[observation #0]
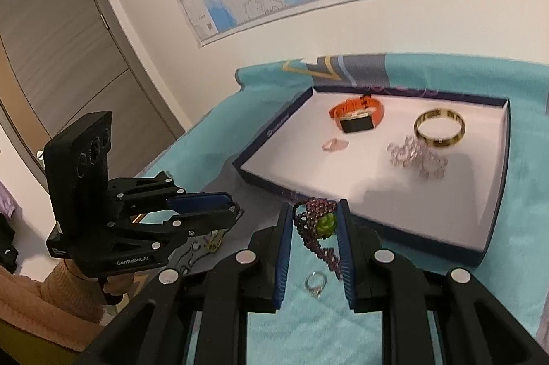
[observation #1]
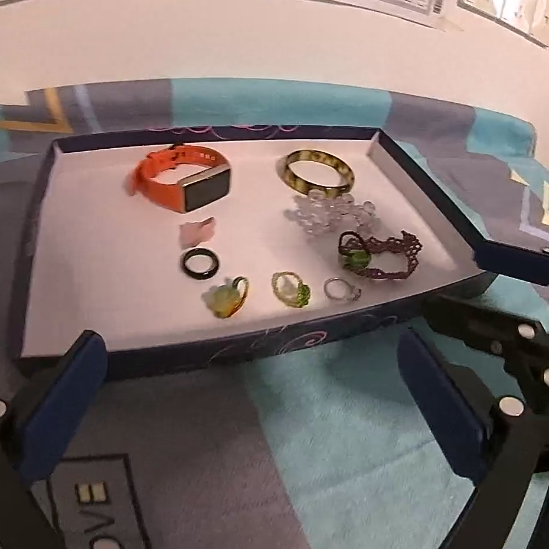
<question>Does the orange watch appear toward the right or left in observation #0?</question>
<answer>right</answer>
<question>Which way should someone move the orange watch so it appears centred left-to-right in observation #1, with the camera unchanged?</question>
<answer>right</answer>
